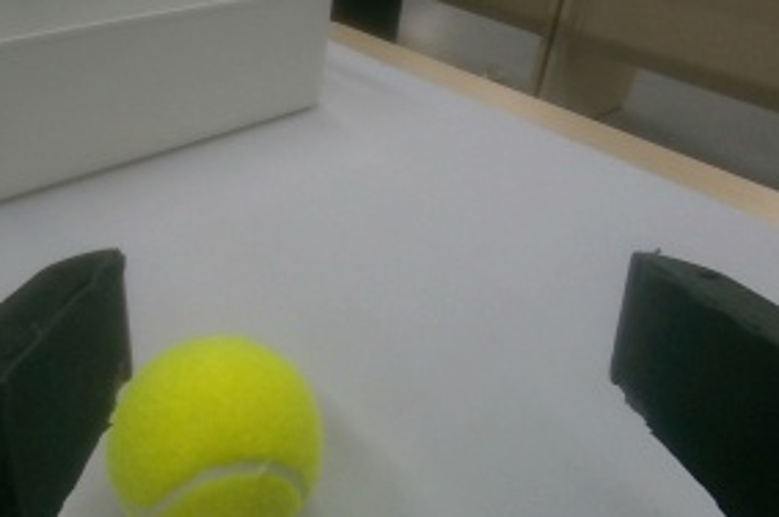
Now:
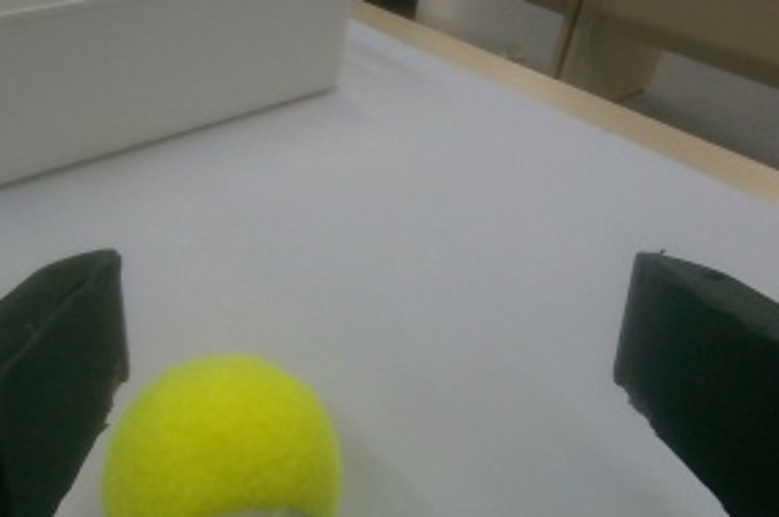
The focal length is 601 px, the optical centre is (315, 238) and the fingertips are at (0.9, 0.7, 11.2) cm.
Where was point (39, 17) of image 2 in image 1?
[41, 42]
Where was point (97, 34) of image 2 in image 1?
[94, 57]
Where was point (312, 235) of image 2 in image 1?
[299, 240]
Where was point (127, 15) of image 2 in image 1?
[122, 39]
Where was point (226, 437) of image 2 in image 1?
[218, 400]
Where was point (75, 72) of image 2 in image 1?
[73, 93]
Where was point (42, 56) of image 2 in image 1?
[42, 78]
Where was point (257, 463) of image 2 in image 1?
[246, 422]
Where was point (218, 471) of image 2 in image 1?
[211, 429]
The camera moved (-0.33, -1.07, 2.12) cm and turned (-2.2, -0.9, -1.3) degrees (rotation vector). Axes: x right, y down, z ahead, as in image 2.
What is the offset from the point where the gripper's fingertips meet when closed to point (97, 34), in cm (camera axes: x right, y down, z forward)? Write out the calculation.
In image 1: (94, 57)
Lens distortion: small
With the camera's turn undone = (94, 57) rotated by (2.2, 0.9, 1.3) degrees = (106, 28)
Parallax in x = 106 − 97 = 9 px, too small to triangulate
Estimated depth ≈ 31.4 cm
Right of the camera ≈ -11.5 cm
Down from the camera ≈ -10.8 cm
Offset = (right, down, depth) − fingertips = (-11.5, -10.8, 31.4) − (0.9, 0.7, 11.2) = (-12.4, -11.5, 20.2) cm
Is that point where the fingertips would close? no
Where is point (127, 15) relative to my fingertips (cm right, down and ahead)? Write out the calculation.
In image 1: (122, 39)
Lens distortion: small
With the camera's turn undone = (122, 39) rotated by (2.2, 0.9, 1.3) degrees = (135, 10)
Parallax in x = 135 − 127 = 8 px, too small to triangulate
Estimated depth ≈ 31.9 cm
Right of the camera ≈ -10.0 cm
Down from the camera ≈ -12.0 cm
Offset = (right, down, depth) − fingertips = (-10.0, -12.0, 31.9) − (0.9, 0.7, 11.2) = (-10.9, -12.7, 20.7) cm
Is that point where the fingertips would close? no
